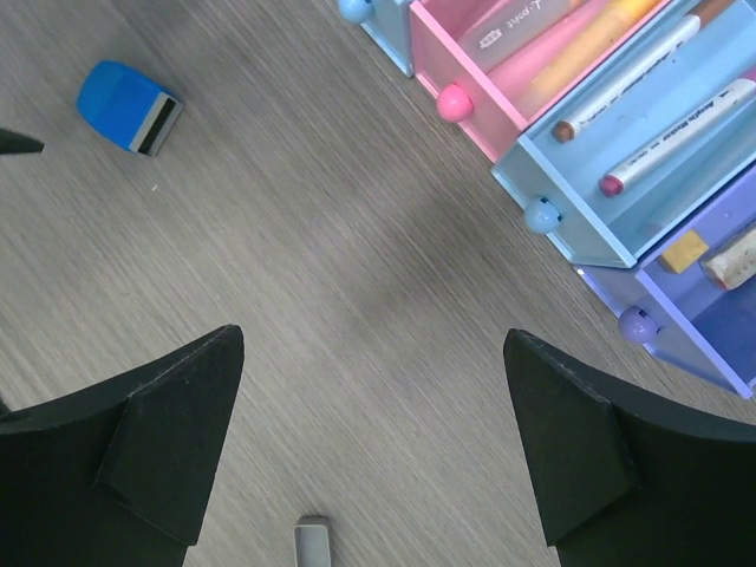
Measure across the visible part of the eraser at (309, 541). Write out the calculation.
True size ≈ 2.3 cm
Edges: (295, 541), (331, 541)
Apparent size = 331 − 295 = 36 px
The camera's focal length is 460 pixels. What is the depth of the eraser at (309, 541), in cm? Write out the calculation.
Depth = focal length × true size ÷ apparent size = 460 × 2.3 ÷ 36 = 29.4 cm
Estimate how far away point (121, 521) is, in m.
0.081
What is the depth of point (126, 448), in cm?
8.2
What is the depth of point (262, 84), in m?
0.283
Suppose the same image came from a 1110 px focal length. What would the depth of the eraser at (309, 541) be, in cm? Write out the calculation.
Depth = focal length × true size ÷ apparent size = 1110 × 2.3 ÷ 36 = 70.9 cm
